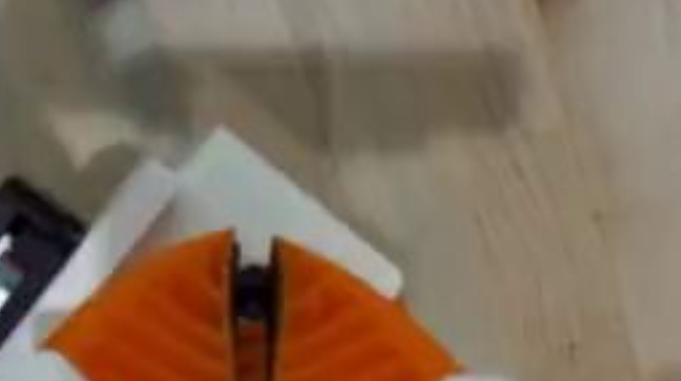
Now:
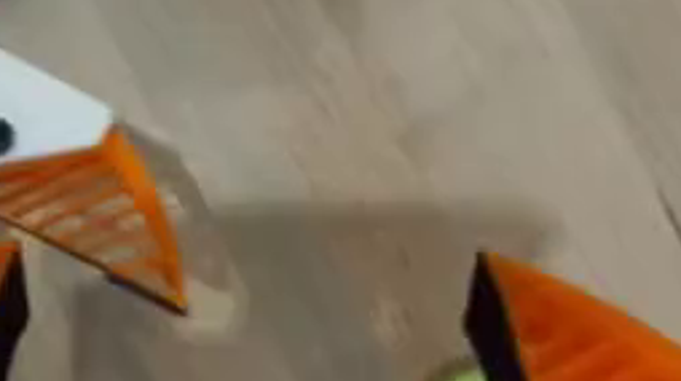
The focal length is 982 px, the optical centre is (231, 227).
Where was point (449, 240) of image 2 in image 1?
[626, 340]
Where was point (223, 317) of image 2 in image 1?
hidden
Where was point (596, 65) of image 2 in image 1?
out of view
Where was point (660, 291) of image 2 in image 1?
out of view
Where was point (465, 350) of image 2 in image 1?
out of view
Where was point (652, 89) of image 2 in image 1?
out of view
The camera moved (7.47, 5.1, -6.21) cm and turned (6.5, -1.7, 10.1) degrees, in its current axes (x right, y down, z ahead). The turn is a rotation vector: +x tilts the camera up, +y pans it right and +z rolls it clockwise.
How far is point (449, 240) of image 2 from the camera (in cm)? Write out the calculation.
Match in image 1: (626, 340)
Lens distortion: small
With the camera's turn undone = (626, 340) rotated by (-6.5, 1.7, -10.1) degrees = (691, 380)
Shift in x = 691 - 449 = 242 px
Pixels from centre = 691 - 231 = 460 px
Depth = (focal length * move right - pixels from centre * move ahead) / shift = (982 * 7.47 - 460 * (-6.21)) / 242 = (7335.54 - (-2856.6)) / 242 = 10192.14 / 242 = 42.1 cm
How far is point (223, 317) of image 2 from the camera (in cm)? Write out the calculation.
Match in image 1: hidden, so can't triangulate
Estimated depth ≈ 42.5 cm
